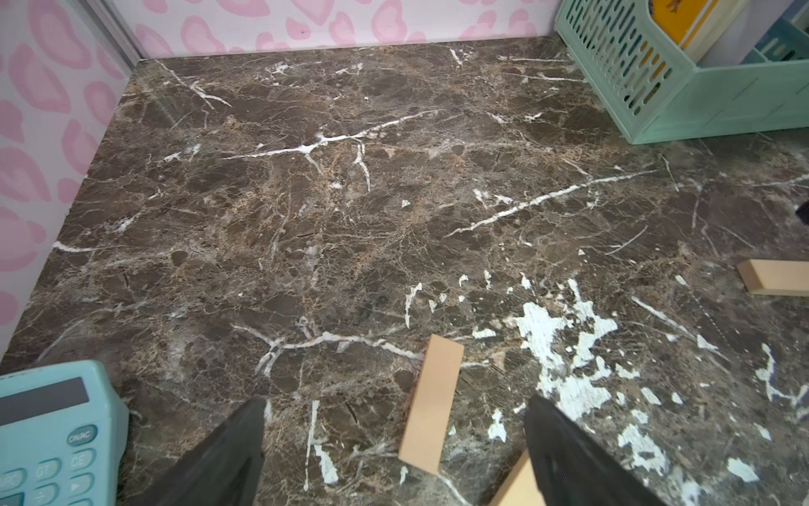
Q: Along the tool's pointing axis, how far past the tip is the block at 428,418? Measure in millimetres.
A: 75 mm forward.
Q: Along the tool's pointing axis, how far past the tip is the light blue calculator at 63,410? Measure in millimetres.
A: 67 mm forward.
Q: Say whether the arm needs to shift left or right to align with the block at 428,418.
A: Right.
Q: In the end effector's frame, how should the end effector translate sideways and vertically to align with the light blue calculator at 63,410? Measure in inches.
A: The gripper should go 9.1 in left and 3.6 in down.
